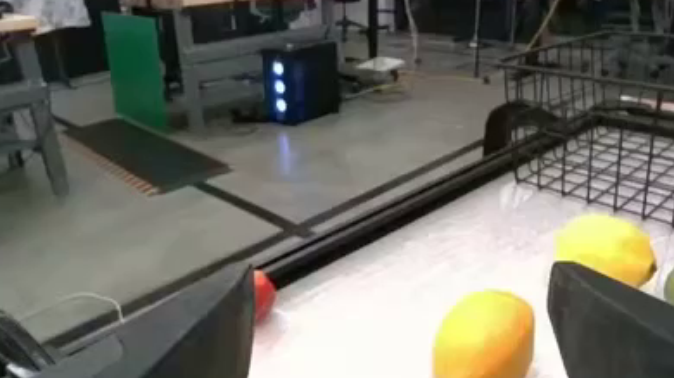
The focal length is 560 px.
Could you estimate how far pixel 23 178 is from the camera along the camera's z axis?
9.217 feet

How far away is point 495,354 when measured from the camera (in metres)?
0.284

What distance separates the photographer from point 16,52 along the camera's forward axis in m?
2.373

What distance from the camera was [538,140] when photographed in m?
0.648

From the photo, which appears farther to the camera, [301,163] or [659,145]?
[301,163]

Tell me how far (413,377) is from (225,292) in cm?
26.4

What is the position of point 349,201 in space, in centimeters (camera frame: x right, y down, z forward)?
(5.7, 5.3, 243.3)

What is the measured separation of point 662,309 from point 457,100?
3832 millimetres

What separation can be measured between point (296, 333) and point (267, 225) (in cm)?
191.4

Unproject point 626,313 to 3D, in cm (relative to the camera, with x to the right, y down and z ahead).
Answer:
(4.3, 1.8, 8.1)

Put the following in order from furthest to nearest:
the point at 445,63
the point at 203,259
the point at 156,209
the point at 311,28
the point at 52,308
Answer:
the point at 445,63
the point at 311,28
the point at 156,209
the point at 203,259
the point at 52,308

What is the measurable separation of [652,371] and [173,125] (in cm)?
359.9

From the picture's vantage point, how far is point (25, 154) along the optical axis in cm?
307.6

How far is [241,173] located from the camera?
278.5cm

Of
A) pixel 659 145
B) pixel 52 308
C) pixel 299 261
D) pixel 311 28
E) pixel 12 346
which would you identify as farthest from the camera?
pixel 311 28

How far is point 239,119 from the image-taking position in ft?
11.733

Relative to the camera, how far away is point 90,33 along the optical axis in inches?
173.32

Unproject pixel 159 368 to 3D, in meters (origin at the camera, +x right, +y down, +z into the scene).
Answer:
(-0.021, 0.021, 0.066)

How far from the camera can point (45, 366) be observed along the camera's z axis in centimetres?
31.1

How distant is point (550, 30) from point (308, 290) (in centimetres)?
445.4

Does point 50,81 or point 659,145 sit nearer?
point 659,145

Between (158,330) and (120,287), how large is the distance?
78.19 inches

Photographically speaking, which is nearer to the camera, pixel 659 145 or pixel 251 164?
pixel 659 145
